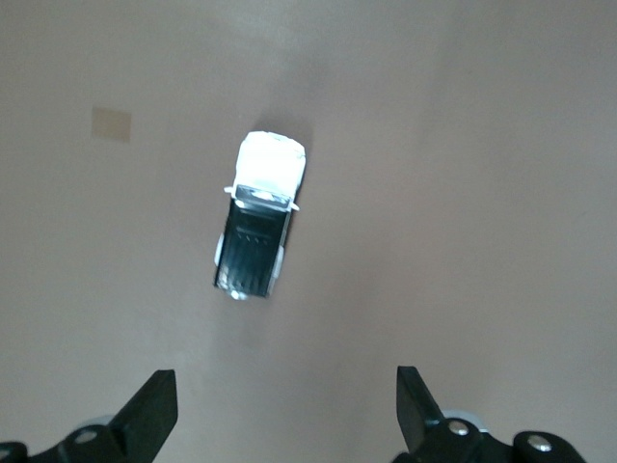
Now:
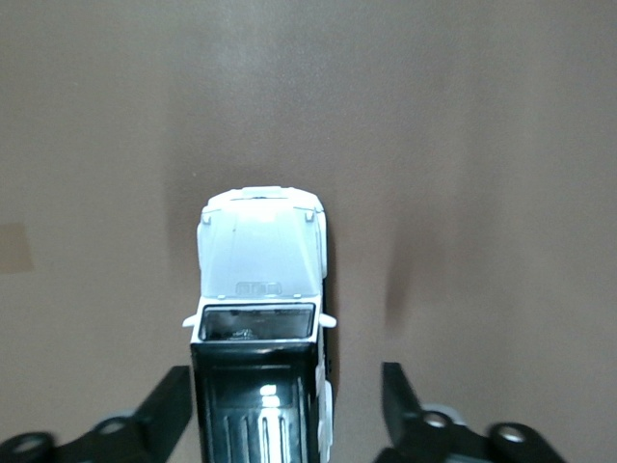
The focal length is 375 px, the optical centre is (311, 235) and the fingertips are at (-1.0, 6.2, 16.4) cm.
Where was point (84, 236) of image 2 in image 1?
[167, 132]
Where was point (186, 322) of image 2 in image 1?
[226, 189]
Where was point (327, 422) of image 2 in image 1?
[279, 262]
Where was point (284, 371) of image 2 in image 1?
[273, 218]
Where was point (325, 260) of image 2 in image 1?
[300, 181]
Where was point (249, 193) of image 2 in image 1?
[271, 135]
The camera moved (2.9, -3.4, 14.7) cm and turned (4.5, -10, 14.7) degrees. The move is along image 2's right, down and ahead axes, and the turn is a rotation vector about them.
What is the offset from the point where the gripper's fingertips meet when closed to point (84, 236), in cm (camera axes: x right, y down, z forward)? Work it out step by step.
Match in image 1: (167, 132)
Lens distortion: small
Corrected for the turn = (167, 132) rotated by (-4.5, 10, -14.7) degrees = (223, 196)
Disparity in x = 223 - 84 = 139 px
Pixels from centre = 223 - 311 = -88 px
Depth = (focal length × move right - pixels from centre × move ahead) / disparity = (375 × 2.9 - (-88) × 14.7) / 139 = (1087.5 - (-1293.6)) / 139 = 2381.1 / 139 = 17.1 cm
Right of the camera ≈ -10.5 cm
Down from the camera ≈ 0.1 cm
Offset = (right, down, depth) - fingertips = (-10.5, 0.1, 17.1) - (-1.0, 6.2, 16.4) = (-9.5, -6.1, 0.7) cm
Between the fingers? no
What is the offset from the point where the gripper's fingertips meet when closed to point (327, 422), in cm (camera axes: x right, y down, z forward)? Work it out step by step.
Match in image 1: (279, 262)
Lens distortion: small
Corrected for the turn = (279, 262) rotated by (-4.5, 10, -14.7) degrees = (356, 291)
Disparity in y = 291 - 422 = -131 px
Pixels from centre = 291 - 235 = 56 px
Depth = (focal length × move down - pixels from centre × move ahead) / disparity = (375 × (-3.4) - 56 × 14.7) / (-131) = (-1275 - 823.2) / (-131) = -2098.2 / (-131) = 16.0 cm
Right of the camera = (x - centre x) × depth / focal length = (327 - 311) × 16.0 / 375 = 0.7 cm
Down from the camera = (y - centre y) × depth / focal length = (422 - 235) × 16.0 / 375 = 8.0 cm
Offset = (right, down, depth) - fingertips = (0.7, 8.0, 16.0) - (-1.0, 6.2, 16.4) = (1.7, 1.8, -0.4) cm
Between the fingers? maybe
